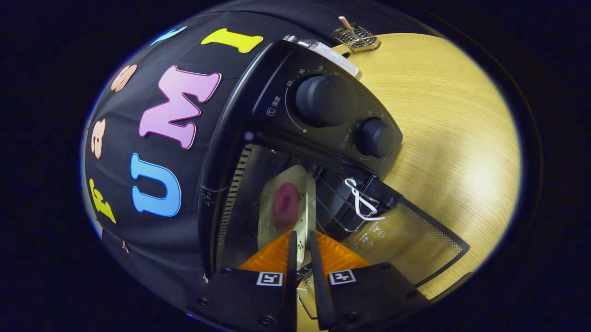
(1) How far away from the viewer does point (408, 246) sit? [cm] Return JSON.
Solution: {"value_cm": 12.4}
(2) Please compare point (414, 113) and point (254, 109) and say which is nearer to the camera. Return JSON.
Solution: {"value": "point (254, 109)"}
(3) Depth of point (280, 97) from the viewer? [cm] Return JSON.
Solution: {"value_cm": 7.3}
